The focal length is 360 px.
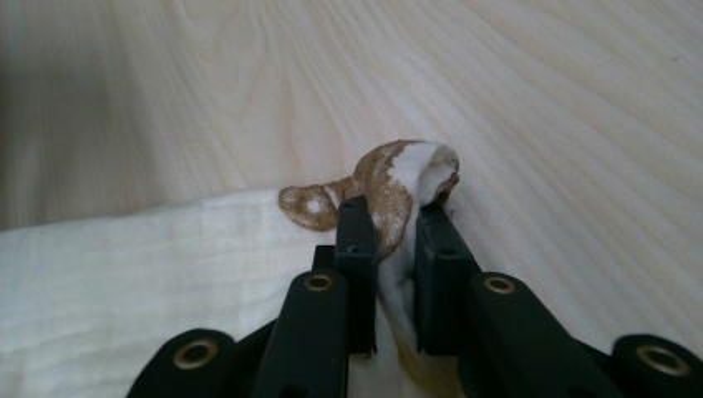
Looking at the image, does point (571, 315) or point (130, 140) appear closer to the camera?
point (571, 315)

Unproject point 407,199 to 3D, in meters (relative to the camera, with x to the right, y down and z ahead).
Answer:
(0.014, 0.000, 0.088)

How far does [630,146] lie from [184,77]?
17.7 cm

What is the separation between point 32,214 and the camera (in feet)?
0.46

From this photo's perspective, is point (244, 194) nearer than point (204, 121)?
Yes

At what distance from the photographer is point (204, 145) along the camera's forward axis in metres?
0.14

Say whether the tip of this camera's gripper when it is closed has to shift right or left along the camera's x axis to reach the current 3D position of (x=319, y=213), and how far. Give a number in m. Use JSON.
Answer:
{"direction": "left", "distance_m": 0.017}

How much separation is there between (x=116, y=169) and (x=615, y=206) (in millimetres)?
182

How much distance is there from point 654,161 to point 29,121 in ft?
0.82

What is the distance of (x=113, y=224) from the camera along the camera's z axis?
10.2 cm

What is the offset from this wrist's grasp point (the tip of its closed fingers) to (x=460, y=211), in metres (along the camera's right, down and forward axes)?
(0.028, -0.002, 0.008)

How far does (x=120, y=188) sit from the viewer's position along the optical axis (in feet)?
0.46

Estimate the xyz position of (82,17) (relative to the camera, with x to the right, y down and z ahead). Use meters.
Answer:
(-0.139, -0.094, 0.186)

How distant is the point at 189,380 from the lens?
5.0 centimetres

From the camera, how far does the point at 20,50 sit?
18.1 cm

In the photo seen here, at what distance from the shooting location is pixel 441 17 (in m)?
0.15

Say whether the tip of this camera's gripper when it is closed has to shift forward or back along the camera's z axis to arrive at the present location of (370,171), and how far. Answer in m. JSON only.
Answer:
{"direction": "back", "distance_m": 0.019}

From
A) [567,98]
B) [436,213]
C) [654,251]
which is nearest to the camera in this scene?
[436,213]

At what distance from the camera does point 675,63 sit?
13.2 centimetres

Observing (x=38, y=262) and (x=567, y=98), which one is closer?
(x=38, y=262)

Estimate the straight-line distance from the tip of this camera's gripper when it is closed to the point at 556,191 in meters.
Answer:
0.06

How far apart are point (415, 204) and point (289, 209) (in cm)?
3.4

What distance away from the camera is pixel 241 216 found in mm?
98

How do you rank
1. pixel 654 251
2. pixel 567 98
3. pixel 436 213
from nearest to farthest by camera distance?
pixel 436 213 < pixel 654 251 < pixel 567 98

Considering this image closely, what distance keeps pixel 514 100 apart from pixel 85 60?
19.6 centimetres

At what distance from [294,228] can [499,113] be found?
0.09 m

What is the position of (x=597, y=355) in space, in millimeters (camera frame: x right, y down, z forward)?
(39, 25, 57)
